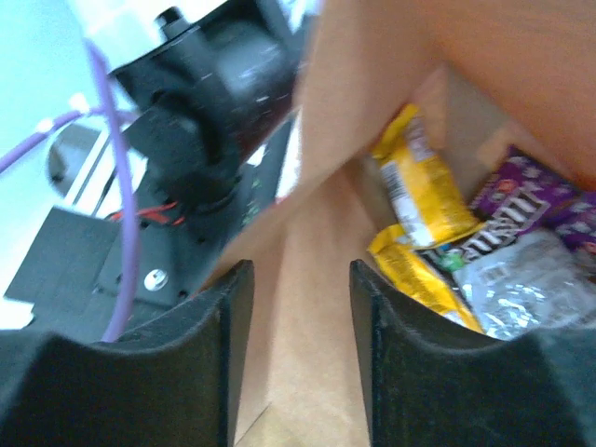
<question>With a forward move of 20 cm, do the fingertips end up beyond where they'd be level with the yellow packet at column 433, row 213? Yes or no?</question>
<answer>yes</answer>
<question>Are the fingers to the left of the purple candy packet at column 522, row 188? Yes or no?</question>
<answer>yes</answer>
<question>In the frame, are the jaws right or left of the yellow packet at column 433, row 213?</question>
<answer>left</answer>
